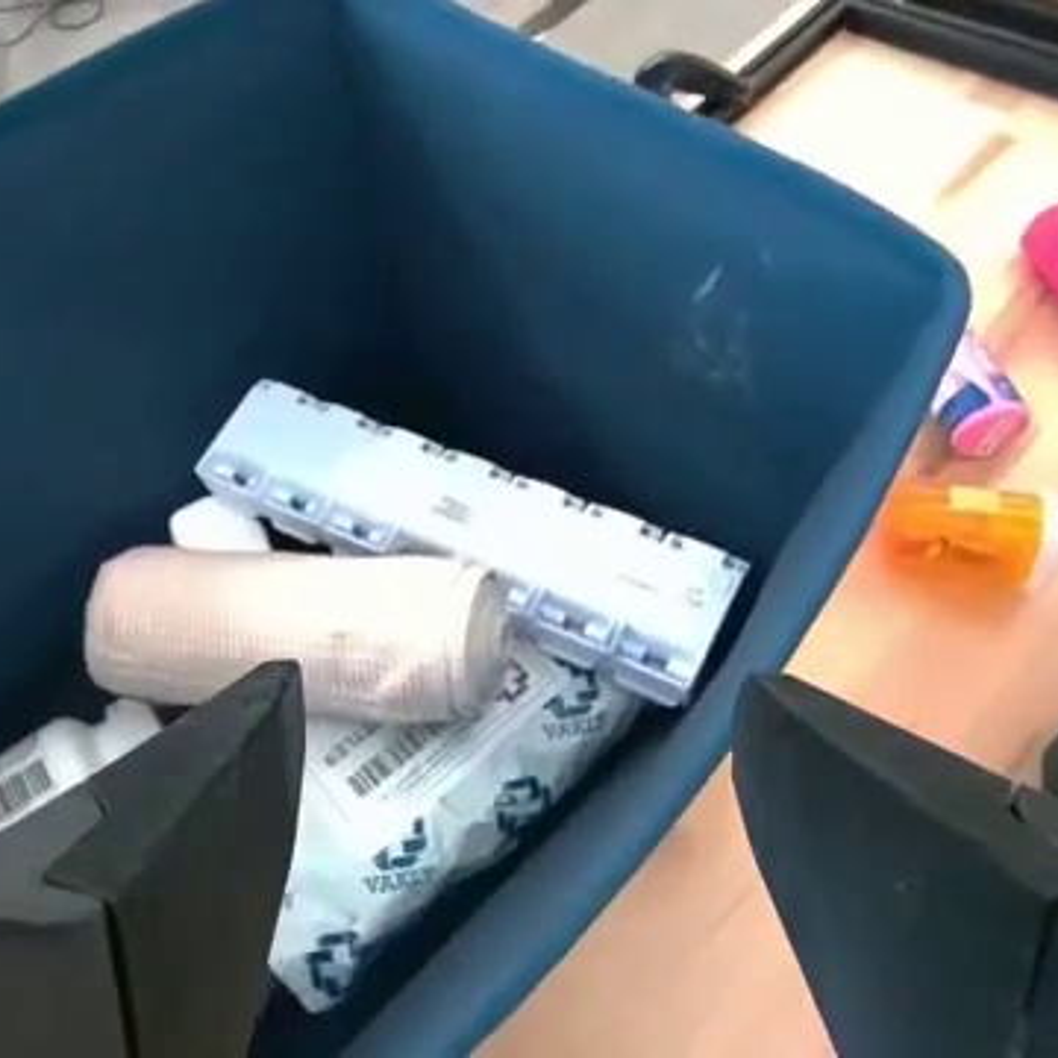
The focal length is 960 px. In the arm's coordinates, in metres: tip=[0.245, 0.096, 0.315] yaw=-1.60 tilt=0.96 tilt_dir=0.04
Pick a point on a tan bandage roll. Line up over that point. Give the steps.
Tan bandage roll: at (301, 636)
Spot straight below the gripper: (538, 1055)
Gap right in the image: about -0.074 m
Gap up in the image: about 0.115 m
Image right, in the arm's axes = (cos(yaw), sin(yaw)) = (cos(-1.60), sin(-1.60)) = (-0.029, -1.000)
Image up, in the arm's axes = (-sin(yaw), cos(yaw)) = (1.000, -0.029)
Move = gap right * image right + gap up * image up = -0.074 * (-0.029, -1.000) + 0.115 * (1.000, -0.029) = (0.117, 0.071) m
Target = tip + move = (0.245, 0.096) + (0.117, 0.071) = (0.362, 0.167) m
Distance to move = sqrt(0.117^2 + 0.071^2) = 0.137 m
Lined up before the move (within 0.02 m)? 0.137 >= 0.02, so no
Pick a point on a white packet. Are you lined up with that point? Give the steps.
White packet: at (424, 809)
Spot straight below the gripper: (538, 1055)
Gap right in the image: about -0.036 m
Gap up in the image: about 0.068 m
Image right, in the arm's axes = (cos(yaw), sin(yaw)) = (cos(-1.60), sin(-1.60)) = (-0.029, -1.000)
Image up, in the arm's axes = (-sin(yaw), cos(yaw)) = (1.000, -0.029)
Move = gap right * image right + gap up * image up = -0.036 * (-0.029, -1.000) + 0.068 * (1.000, -0.029) = (0.069, 0.034) m
Target = tip + move = (0.245, 0.096) + (0.069, 0.034) = (0.314, 0.130) m
Distance to move = sqrt(0.069^2 + 0.034^2) = 0.077 m
Lined up (within 0.02 m)? 0.077 >= 0.02, so no
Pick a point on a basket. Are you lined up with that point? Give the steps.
Basket: at (362, 177)
Spot straight below the gripper: (538, 1055)
Gap right in the image: about -0.053 m
Gap up in the image: about 0.306 m
Image right, in the arm's axes = (cos(yaw), sin(yaw)) = (cos(-1.60), sin(-1.60)) = (-0.029, -1.000)
Image up, in the arm's axes = (-sin(yaw), cos(yaw)) = (1.000, -0.029)
Move = gap right * image right + gap up * image up = -0.053 * (-0.029, -1.000) + 0.306 * (1.000, -0.029) = (0.308, 0.044) m
Target = tip + move = (0.245, 0.096) + (0.308, 0.044) = (0.553, 0.140) m
Distance to move = sqrt(0.308^2 + 0.044^2) = 0.311 m
Lined up (within 0.02 m)? 0.311 >= 0.02, so no
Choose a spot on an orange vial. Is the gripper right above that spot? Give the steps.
Orange vial: at (968, 527)
Spot straight below the gripper: (538, 1055)
Gap right in the image: about 0.212 m
Gap up in the image: about 0.209 m
Image right, in the arm's axes = (cos(yaw), sin(yaw)) = (cos(-1.60), sin(-1.60)) = (-0.029, -1.000)
Image up, in the arm's axes = (-sin(yaw), cos(yaw)) = (1.000, -0.029)
Move = gap right * image right + gap up * image up = 0.212 * (-0.029, -1.000) + 0.209 * (1.000, -0.029) = (0.203, -0.218) m
Target = tip + move = (0.245, 0.096) + (0.203, -0.218) = (0.448, -0.122) m
Distance to move = sqrt(0.203^2 + (-0.218)^2) = 0.298 m
Lined up (within 0.02 m)? 0.298 >= 0.02, so no
